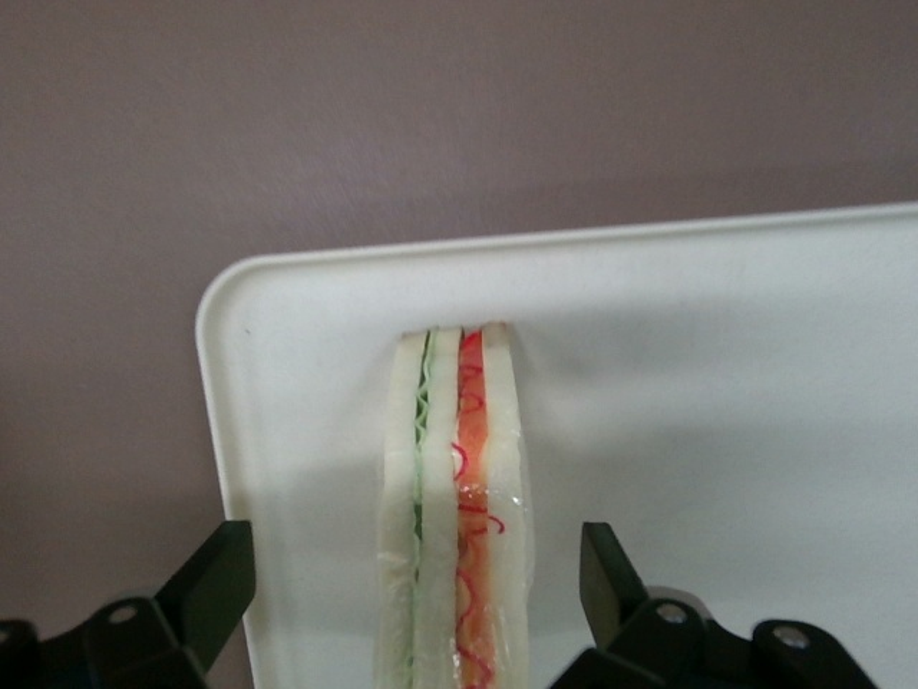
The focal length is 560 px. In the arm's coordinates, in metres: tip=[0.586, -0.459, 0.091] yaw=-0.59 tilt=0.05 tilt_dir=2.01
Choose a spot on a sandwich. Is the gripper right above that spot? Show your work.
Sandwich: pixel (455, 504)
Going straight down, the gripper lands at: (426, 509)
Offset right in the image ≈ 0.010 m
Offset up in the image ≈ 0.002 m
Image right, in the arm's axes = (cos(yaw), sin(yaw)) = (cos(-0.59), sin(-0.59)) = (0.831, -0.556)
Image up, in the arm's axes = (-sin(yaw), cos(yaw)) = (0.556, 0.831)
Move = offset right × image right + offset up × image up = 0.010 × (0.831, -0.556) + 0.002 × (0.556, 0.831) = (0.009, -0.004) m
Target = tip + move = (0.586, -0.459) + (0.009, -0.004) = (0.595, -0.463) m
Distance to move = √(0.009² + (-0.004)²) = 0.010 m
Lined up (within 0.02 m)? 0.010 < 0.02, so yes
